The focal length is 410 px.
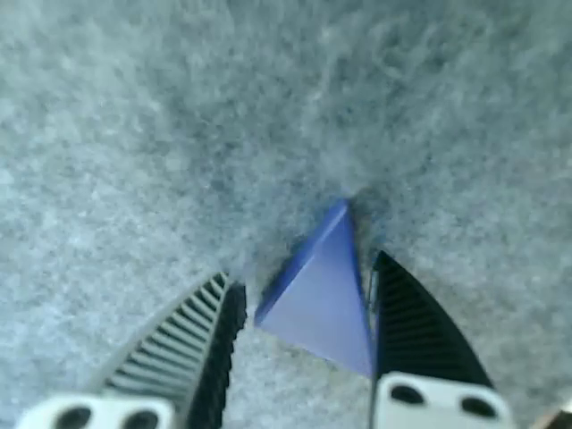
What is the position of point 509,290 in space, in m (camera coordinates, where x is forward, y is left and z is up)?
(0.123, -0.070, -0.024)

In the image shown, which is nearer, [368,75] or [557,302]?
[368,75]

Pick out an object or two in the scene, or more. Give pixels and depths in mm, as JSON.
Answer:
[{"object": "blue triangle", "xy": [321, 305], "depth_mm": 110}]

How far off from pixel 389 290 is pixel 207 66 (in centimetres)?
7.0

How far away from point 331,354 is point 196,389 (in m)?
0.05

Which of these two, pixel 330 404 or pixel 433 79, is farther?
pixel 330 404

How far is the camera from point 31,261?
11.3 centimetres

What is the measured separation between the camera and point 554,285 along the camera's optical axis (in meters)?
0.12

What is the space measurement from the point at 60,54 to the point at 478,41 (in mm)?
91

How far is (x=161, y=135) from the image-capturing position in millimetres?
97

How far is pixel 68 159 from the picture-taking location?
3.92 inches

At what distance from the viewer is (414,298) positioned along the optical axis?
0.335 ft

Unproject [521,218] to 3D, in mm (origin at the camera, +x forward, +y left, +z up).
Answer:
(111, -67, -2)

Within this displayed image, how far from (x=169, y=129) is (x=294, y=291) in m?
0.05

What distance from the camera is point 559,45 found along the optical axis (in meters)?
0.09

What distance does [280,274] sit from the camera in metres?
0.12

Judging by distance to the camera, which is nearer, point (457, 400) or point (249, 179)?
point (457, 400)

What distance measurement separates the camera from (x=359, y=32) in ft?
0.28
